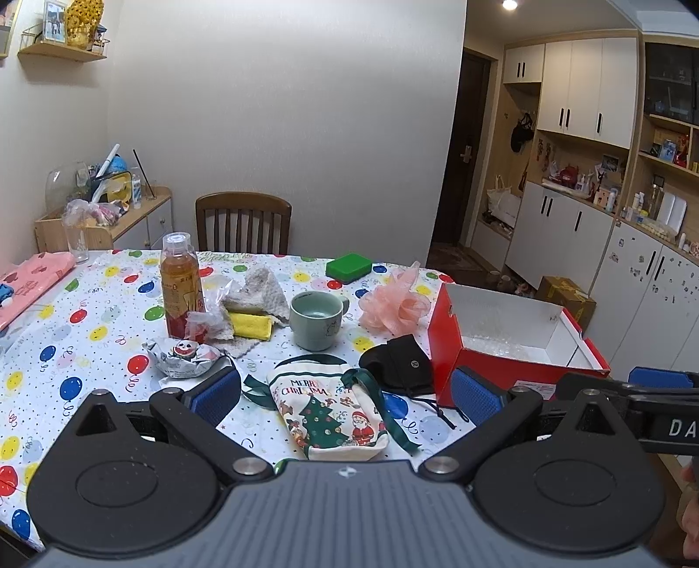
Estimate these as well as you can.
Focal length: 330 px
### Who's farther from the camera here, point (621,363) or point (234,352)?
point (621,363)

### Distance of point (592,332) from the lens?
Its depth is about 1.67 m.

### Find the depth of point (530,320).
0.58 m or so.

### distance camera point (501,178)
2.90 m from the camera.

